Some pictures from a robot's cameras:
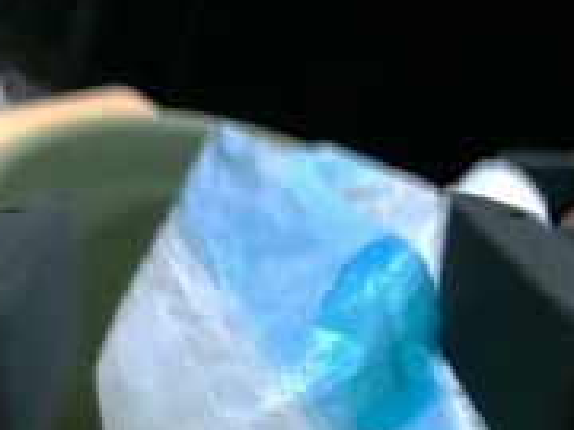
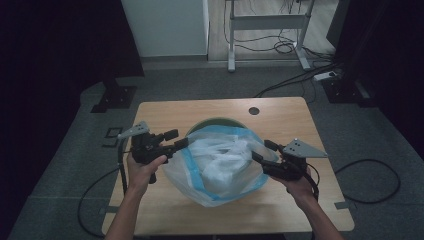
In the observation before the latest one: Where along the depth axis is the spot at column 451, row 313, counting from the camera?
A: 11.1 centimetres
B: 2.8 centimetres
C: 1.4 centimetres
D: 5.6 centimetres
A: 11.1 centimetres
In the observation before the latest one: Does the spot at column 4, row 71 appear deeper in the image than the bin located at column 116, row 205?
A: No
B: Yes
B: Yes
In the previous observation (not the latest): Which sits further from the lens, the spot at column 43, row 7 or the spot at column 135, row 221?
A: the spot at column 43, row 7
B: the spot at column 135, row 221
A: the spot at column 43, row 7
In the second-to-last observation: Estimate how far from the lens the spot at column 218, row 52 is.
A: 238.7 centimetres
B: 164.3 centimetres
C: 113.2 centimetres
B: 164.3 centimetres
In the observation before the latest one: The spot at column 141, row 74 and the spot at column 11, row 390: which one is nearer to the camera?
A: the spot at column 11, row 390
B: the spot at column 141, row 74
A: the spot at column 11, row 390
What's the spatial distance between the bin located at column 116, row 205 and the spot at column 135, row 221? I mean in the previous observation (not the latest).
1.2 centimetres
